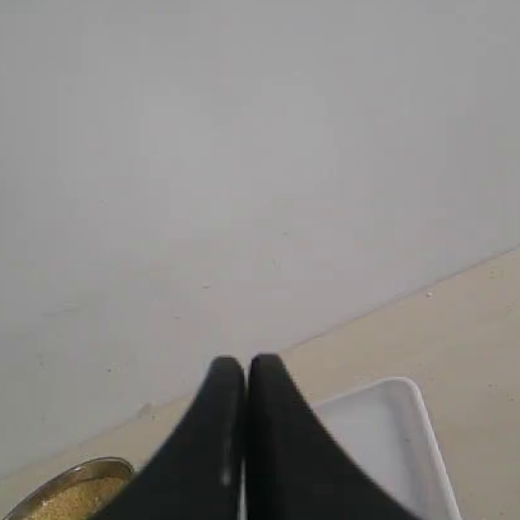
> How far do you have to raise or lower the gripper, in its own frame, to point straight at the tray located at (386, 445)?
Down by 0.249 meters.
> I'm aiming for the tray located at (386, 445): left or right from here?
Right.
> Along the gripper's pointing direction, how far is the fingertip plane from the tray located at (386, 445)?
0.294 meters.
